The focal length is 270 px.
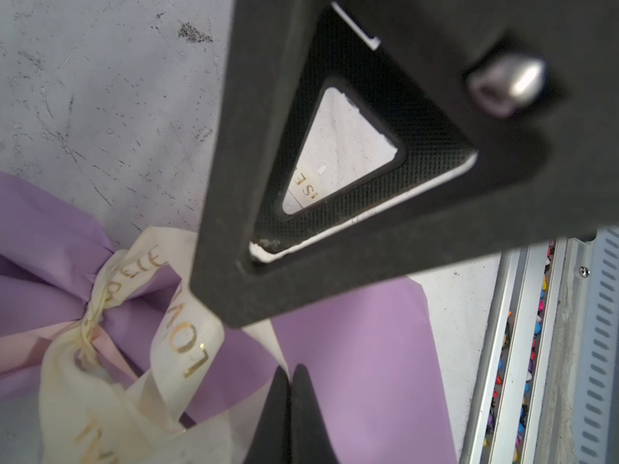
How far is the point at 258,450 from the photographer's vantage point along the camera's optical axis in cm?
6.2

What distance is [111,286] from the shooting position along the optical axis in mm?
120

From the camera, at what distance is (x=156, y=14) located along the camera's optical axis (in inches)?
8.41

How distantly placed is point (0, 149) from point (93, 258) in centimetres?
13.1

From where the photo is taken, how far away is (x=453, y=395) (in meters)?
0.23

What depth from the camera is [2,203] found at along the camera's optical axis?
10.4 centimetres

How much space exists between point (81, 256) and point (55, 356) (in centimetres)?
4.0

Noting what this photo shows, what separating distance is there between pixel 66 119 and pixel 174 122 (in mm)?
73

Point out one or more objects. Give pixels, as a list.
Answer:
- cream lettered ribbon (185, 336)

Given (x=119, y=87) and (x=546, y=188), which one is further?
(x=119, y=87)

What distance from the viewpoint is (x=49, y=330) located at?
108 millimetres

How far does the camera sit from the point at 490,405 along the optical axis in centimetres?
24.3

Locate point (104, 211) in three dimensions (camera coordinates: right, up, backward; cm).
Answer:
(-14.4, 1.4, -18.3)

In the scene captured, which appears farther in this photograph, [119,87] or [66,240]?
[119,87]

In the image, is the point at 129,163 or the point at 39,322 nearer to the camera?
the point at 39,322

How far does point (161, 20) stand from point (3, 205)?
0.617 ft

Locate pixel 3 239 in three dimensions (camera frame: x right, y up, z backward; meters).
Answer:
(-0.117, -0.002, -0.097)

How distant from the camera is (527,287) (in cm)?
27.1
